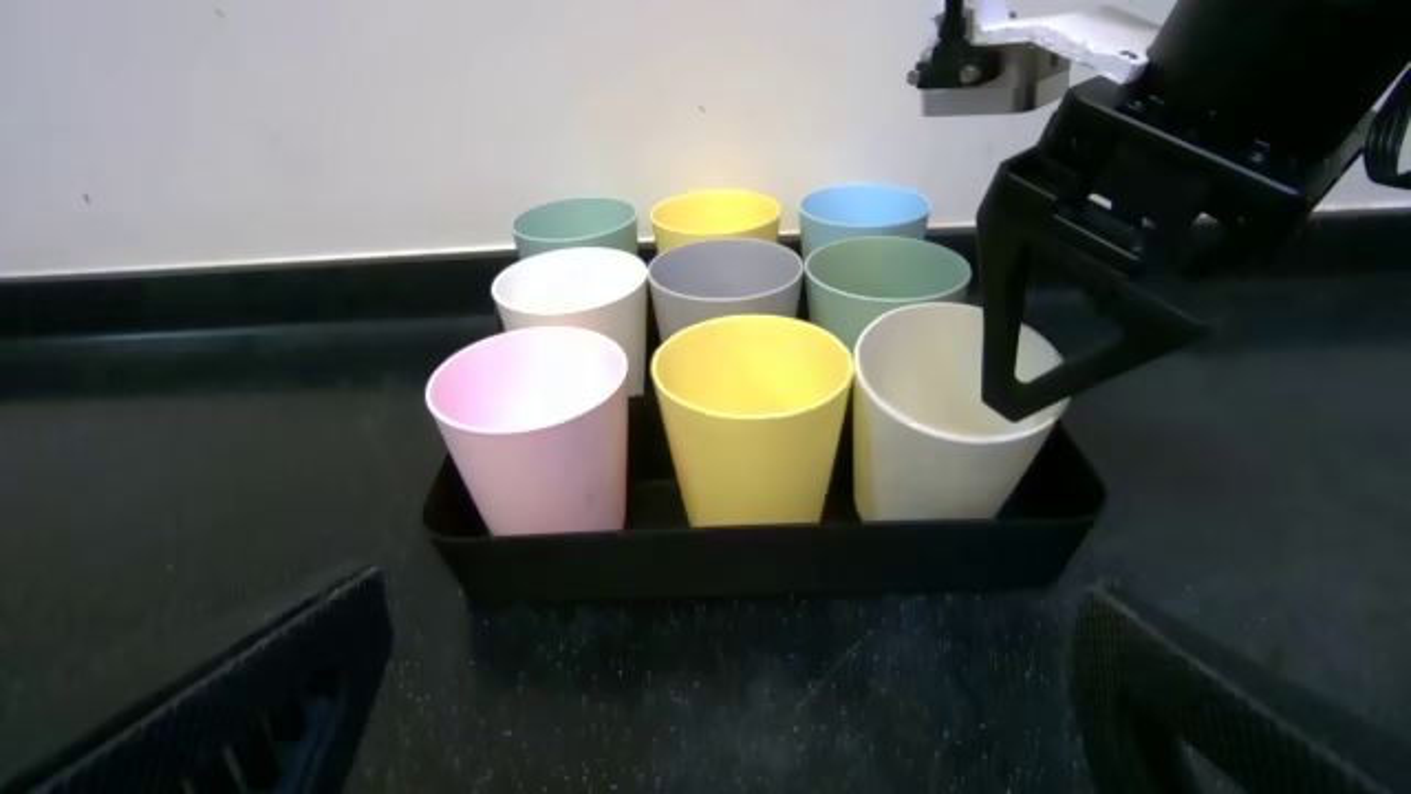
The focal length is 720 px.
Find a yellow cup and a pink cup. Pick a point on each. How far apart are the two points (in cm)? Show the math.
Yellow cup: pixel (752, 371), depth ≈ 30.4 cm
Pink cup: pixel (525, 393), depth ≈ 28.8 cm
Offset in the image plane ≈ 9.3 cm
Depth offset = 30.4 - 28.8 = 1.6 cm
Distance = sqrt(offset in the image plane^2 + depth offset^2) = sqrt(9.3^2 + 1.6^2) = 9.4 cm
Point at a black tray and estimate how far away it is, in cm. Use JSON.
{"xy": [841, 554], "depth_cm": 26.8}
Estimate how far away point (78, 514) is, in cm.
35.7
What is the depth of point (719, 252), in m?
0.364
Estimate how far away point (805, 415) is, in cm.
24.3
